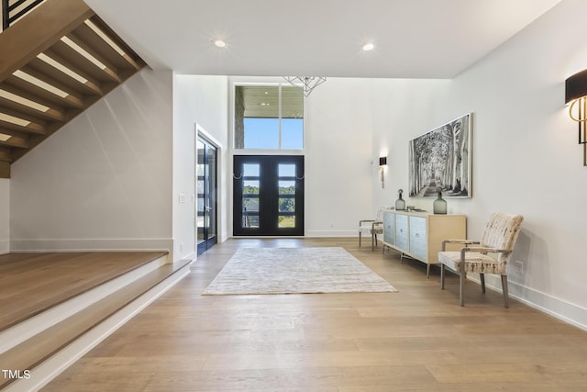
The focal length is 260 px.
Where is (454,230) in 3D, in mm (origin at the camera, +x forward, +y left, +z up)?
(3625, -2244, -486)

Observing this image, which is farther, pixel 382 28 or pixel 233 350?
pixel 382 28

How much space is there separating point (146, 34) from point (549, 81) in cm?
411

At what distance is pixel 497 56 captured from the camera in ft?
10.0

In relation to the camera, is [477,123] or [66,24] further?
[477,123]

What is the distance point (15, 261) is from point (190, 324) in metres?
2.62

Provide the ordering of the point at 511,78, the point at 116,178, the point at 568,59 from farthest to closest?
1. the point at 116,178
2. the point at 511,78
3. the point at 568,59

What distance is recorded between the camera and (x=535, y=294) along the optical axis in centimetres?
262

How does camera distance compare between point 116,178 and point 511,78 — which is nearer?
point 511,78

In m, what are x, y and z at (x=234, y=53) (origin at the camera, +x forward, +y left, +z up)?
(3.23, 0.73, 1.76)

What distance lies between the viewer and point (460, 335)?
2.09 metres

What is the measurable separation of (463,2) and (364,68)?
53.6 inches

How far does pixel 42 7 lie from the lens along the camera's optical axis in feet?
8.30

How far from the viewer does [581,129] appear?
2.20m

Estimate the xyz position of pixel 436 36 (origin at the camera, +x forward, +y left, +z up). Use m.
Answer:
(2.84, -1.56, 1.74)

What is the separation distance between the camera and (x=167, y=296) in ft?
9.57

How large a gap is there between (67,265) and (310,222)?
5419 millimetres

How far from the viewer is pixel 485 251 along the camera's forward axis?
260cm

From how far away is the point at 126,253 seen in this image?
3.58m

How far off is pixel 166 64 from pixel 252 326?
345cm

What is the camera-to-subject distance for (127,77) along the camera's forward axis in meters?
3.68

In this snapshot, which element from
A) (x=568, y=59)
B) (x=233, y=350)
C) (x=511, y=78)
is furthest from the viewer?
(x=511, y=78)

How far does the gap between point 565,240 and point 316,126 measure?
5936mm
